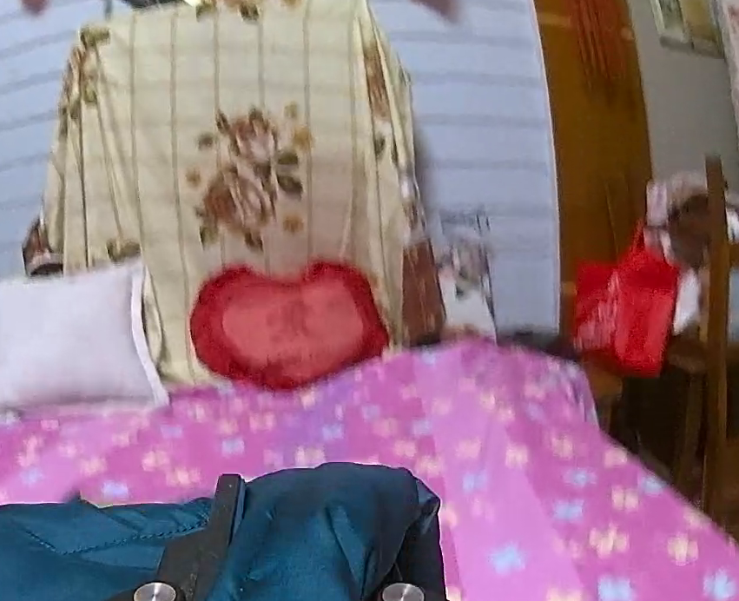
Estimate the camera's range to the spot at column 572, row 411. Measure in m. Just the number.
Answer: 0.869
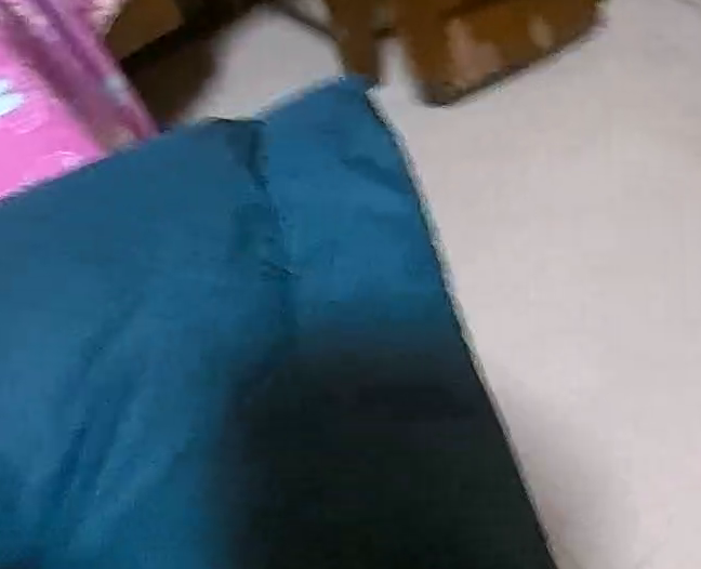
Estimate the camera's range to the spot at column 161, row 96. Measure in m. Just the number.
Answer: 0.971
